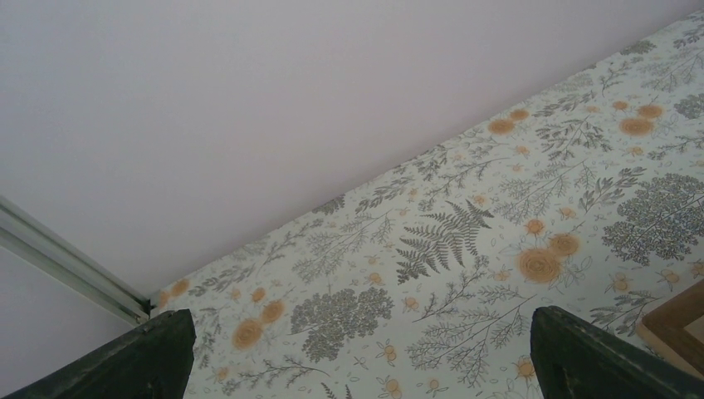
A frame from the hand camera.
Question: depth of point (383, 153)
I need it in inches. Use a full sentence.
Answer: From where the picture was taken, point (383, 153) is about 23.0 inches away.

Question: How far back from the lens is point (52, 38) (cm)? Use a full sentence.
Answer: From the lens, point (52, 38) is about 35.9 centimeters away.

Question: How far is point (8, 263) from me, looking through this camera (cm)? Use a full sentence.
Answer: Along the camera's viewing axis, point (8, 263) is 40.0 centimeters out.

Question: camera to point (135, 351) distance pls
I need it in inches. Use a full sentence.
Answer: Measured from the camera, point (135, 351) is 2.8 inches away.

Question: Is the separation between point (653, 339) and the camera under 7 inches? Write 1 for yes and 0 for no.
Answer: 0

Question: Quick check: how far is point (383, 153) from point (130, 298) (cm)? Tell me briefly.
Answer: Straight-line distance, point (383, 153) to point (130, 298): 45.2 centimeters.

